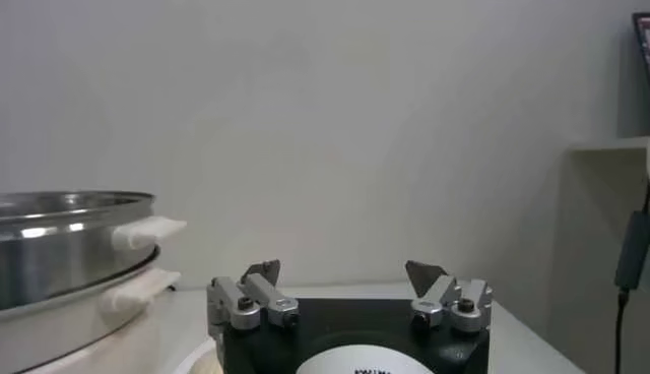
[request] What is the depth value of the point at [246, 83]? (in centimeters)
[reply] 63.7 cm.
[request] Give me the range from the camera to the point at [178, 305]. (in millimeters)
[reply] 553 mm.
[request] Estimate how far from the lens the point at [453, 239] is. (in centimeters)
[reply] 70.4 cm.
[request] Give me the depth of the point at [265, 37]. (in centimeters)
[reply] 62.7 cm.
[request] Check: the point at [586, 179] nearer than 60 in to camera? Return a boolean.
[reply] True
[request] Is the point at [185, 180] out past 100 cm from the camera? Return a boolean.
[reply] False
